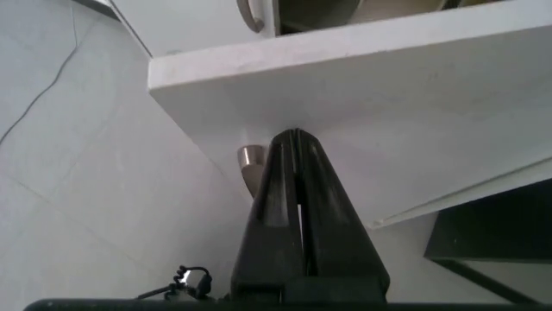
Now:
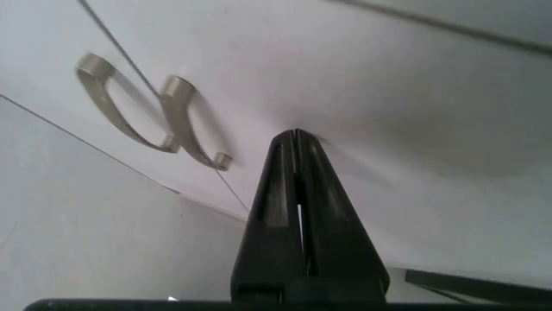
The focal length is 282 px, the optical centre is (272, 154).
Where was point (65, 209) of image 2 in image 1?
[123, 144]
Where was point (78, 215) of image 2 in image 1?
[132, 151]
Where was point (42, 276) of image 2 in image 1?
[98, 198]
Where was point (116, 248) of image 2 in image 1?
[162, 183]
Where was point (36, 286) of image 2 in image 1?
[93, 206]
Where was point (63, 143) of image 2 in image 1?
[127, 89]
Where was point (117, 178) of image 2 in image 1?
[169, 123]
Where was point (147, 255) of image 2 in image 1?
[186, 193]
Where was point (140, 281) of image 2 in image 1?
[178, 215]
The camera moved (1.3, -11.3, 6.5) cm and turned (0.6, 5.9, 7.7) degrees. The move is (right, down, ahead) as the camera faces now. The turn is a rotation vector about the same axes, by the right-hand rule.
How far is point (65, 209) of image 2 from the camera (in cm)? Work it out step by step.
In image 1: (123, 144)
Lens distortion: small
Without the rotation = (123, 144) rotated by (-0.6, -5.9, -7.7) degrees = (84, 170)
Disparity in y = 170 - 209 = -39 px
Pixels from centre = 170 - 154 = 16 px
Depth = (focal length * move down - pixels from centre * move ahead) / disparity = (282 * (-11.3) - 16 * 6.5) / (-39) = (-3186.6 - 104) / (-39) = -3290.6 / (-39) = 84.4 cm
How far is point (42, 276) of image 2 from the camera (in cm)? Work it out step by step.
In image 1: (98, 198)
Lens distortion: small
Without the rotation = (98, 198) rotated by (-0.6, -5.9, -7.7) degrees = (63, 231)
Disparity in y = 231 - 276 = -45 px
Pixels from centre = 231 - 154 = 77 px
Depth = (focal length * move down - pixels from centre * move ahead) / disparity = (282 * (-11.3) - 77 * 6.5) / (-45) = (-3186.6 - 500.5) / (-45) = -3687.1 / (-45) = 81.9 cm
